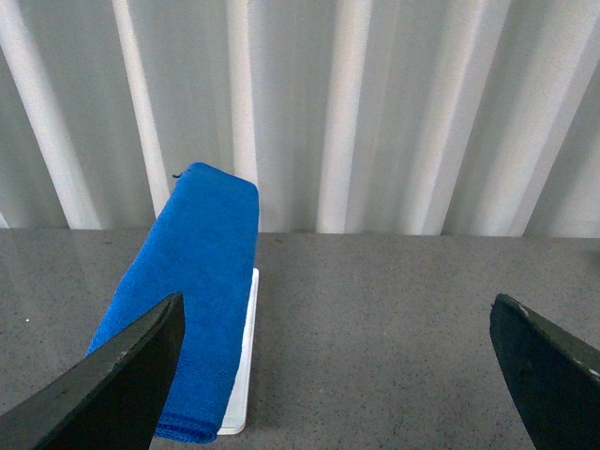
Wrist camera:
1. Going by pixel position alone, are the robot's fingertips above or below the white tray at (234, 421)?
In the shot, the robot's fingertips are above the white tray at (234, 421).
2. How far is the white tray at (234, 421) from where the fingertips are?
I estimate 0.324 metres.
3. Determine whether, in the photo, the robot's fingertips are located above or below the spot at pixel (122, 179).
The robot's fingertips appear below the spot at pixel (122, 179) in the photo.
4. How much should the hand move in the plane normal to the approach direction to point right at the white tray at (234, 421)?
It's 0.073 metres to the left and 0.279 metres down.
